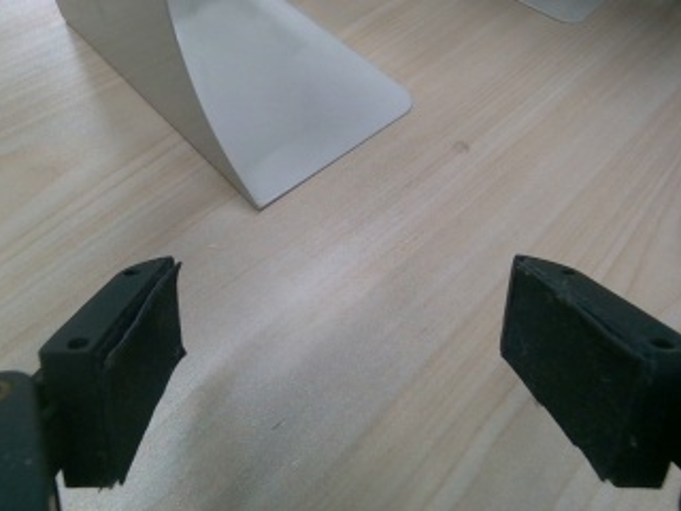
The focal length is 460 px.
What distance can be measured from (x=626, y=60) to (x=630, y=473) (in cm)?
21.3

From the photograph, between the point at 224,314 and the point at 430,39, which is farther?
the point at 430,39

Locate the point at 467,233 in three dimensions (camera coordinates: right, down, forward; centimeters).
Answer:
(4.3, -0.8, 16.2)

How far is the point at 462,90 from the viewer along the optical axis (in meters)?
0.199

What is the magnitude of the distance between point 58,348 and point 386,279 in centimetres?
10.3

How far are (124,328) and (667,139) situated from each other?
0.710 ft

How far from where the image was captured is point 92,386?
0.061 metres

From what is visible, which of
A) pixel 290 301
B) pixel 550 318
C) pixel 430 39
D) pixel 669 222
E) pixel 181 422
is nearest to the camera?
pixel 550 318

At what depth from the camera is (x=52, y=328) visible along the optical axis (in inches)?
4.97

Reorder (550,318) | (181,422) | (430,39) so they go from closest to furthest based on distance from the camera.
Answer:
(550,318)
(181,422)
(430,39)

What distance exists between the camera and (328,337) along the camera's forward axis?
5.38 inches

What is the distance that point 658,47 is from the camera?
0.755ft

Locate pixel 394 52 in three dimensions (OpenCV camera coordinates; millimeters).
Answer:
(24, -90, 208)

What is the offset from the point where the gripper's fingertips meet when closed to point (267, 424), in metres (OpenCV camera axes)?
(-0.018, 0.038, 0.008)

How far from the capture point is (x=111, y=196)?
0.151m

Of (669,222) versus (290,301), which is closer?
(290,301)

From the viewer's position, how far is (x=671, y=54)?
22.8 centimetres

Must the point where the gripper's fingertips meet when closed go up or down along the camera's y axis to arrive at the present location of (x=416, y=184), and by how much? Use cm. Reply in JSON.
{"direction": "up", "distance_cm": 3.3}

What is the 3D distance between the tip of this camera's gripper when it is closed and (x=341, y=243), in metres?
0.041

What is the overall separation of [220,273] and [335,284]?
36 millimetres

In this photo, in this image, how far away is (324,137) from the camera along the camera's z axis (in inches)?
6.93

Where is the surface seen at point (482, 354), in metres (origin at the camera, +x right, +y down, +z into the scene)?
(0.041, 0.029, 0.140)

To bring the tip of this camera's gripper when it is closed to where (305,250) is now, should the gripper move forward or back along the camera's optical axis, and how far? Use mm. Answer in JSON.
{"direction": "forward", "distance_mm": 37}

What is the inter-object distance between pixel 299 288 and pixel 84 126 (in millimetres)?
105

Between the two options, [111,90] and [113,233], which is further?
[111,90]

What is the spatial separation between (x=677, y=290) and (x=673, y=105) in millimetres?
95

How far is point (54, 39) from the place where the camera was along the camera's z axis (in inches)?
7.36
